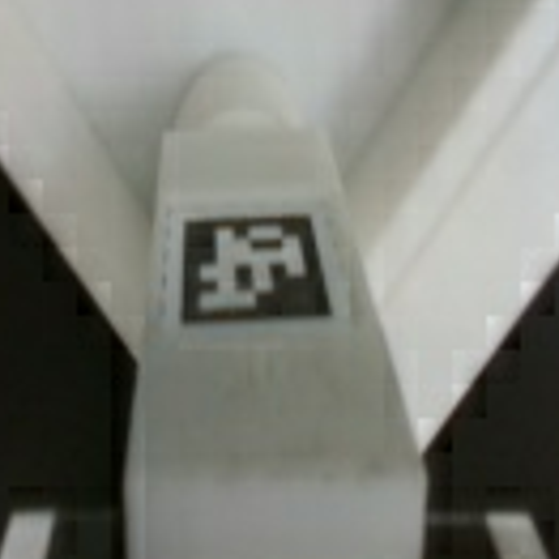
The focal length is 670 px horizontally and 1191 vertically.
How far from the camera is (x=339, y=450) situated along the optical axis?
7.0 cm

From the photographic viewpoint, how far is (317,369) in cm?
7.7

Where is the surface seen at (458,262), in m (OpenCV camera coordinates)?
(0.036, -0.002, 0.139)

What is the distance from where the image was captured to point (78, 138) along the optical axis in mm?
144

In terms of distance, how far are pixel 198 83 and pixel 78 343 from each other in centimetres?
5.0

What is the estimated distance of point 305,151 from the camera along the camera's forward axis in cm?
10.7

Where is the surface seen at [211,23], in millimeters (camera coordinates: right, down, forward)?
(-15, -32, 148)

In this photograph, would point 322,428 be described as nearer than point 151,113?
Yes

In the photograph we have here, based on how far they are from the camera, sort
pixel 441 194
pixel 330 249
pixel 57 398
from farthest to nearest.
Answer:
pixel 57 398 > pixel 441 194 > pixel 330 249

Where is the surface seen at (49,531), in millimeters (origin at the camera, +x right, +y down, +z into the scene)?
(-27, 17, 79)

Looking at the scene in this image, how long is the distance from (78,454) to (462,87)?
0.107m

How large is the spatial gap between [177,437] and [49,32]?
0.095 metres

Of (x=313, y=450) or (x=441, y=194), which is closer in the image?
(x=313, y=450)

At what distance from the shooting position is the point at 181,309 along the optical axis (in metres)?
0.081

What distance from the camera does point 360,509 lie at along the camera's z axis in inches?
2.75

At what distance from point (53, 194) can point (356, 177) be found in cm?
6.8

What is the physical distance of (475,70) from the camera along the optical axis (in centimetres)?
13.5

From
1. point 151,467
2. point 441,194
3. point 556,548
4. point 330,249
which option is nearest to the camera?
point 151,467

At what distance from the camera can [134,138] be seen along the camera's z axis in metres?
0.153

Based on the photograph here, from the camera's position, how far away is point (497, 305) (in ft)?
0.465

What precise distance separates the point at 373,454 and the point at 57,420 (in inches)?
4.77

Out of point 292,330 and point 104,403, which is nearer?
point 292,330

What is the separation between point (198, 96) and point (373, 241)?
4.2 cm
